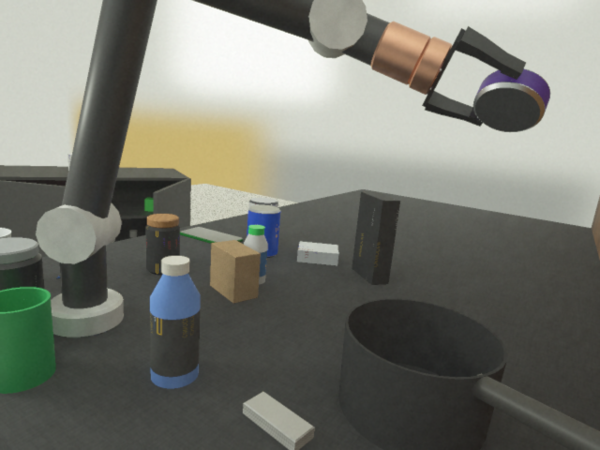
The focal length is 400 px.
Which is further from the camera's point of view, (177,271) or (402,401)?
(177,271)

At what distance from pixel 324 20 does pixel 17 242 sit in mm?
499

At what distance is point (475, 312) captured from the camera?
2.401 ft

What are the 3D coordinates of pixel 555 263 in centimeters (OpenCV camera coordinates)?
(67.5, 10.3, 107.0)

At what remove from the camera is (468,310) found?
73.7 cm

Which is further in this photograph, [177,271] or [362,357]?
[177,271]

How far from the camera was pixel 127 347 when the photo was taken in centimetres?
53.6

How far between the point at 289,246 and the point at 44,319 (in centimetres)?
64.0

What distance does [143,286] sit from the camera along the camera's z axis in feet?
2.379

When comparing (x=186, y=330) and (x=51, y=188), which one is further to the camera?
(x=51, y=188)

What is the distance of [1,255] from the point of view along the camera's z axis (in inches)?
19.50

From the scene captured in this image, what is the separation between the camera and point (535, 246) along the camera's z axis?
1237 millimetres

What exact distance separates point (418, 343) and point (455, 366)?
51 mm

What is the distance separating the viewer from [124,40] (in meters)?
0.475

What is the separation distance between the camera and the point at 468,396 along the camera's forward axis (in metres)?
0.371

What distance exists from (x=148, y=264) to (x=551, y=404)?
26.61 inches

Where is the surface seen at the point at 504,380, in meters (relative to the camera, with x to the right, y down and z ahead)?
(0.270, 0.205, 0.534)
